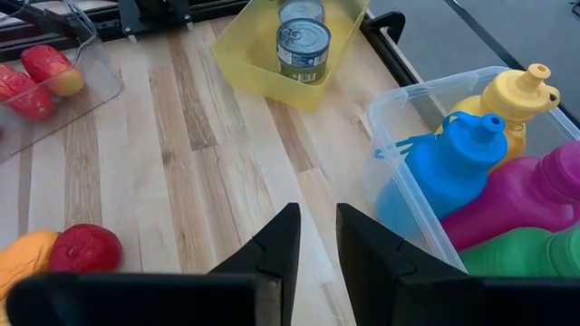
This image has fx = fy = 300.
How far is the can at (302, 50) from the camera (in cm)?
46.7
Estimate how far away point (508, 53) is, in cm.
182.5
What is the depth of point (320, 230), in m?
0.384
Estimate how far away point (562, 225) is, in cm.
24.9
